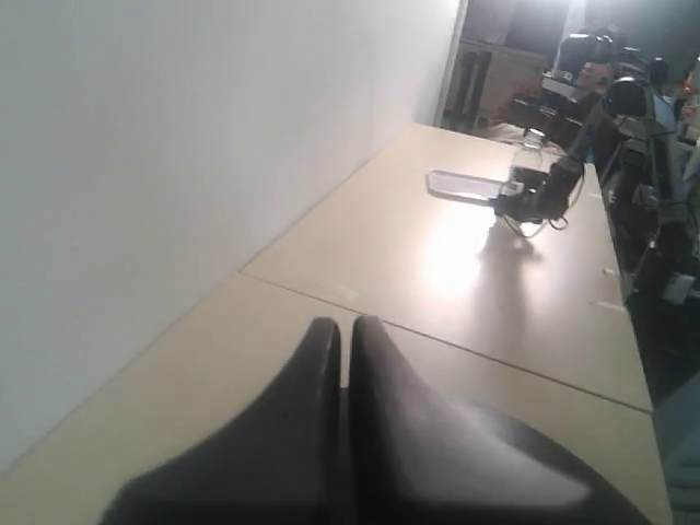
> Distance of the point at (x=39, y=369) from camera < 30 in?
yes
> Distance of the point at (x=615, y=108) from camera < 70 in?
yes
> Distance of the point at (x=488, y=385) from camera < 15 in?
no
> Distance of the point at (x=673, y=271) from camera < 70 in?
yes
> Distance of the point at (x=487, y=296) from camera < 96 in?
yes
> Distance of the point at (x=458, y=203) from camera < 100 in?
yes
